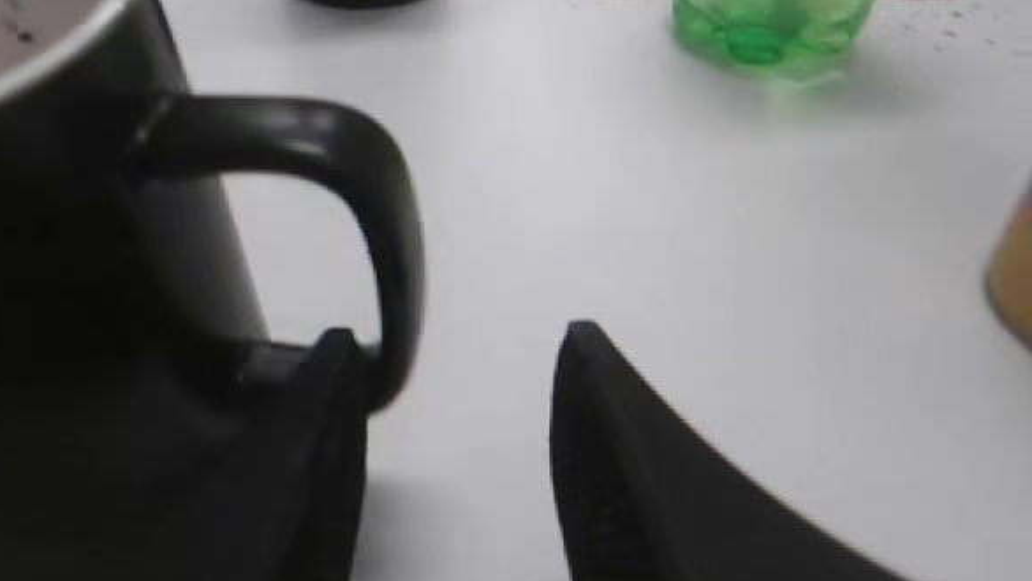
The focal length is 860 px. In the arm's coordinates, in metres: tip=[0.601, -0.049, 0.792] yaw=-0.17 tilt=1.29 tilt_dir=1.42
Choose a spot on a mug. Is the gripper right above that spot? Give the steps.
Mug: at (48, 233)
Where the gripper would land: (476, 528)
Gap right in the image: about -0.042 m
Gap up in the image: about -0.006 m (as if seen from straight overhead; perspective puts the point's pixel above the landing spot)
Image right, in the arm's axes = (cos(yaw), sin(yaw)) = (cos(-0.17), sin(-0.17)) = (0.986, -0.169)
Image up, in the arm's axes = (-sin(yaw), cos(yaw)) = (0.169, 0.986)
Move = gap right * image right + gap up * image up = -0.042 * (0.986, -0.169) + (-0.006) * (0.169, 0.986) = (-0.042, 0.001) m
Goal = tip + move = (0.601, -0.049) + (-0.042, 0.001) = (0.559, -0.048) m
Length of the move = sqrt((-0.042)^2 + 0.001^2) = 0.042 m
Lined up (within 0.02 m)? 0.042 >= 0.02, so no
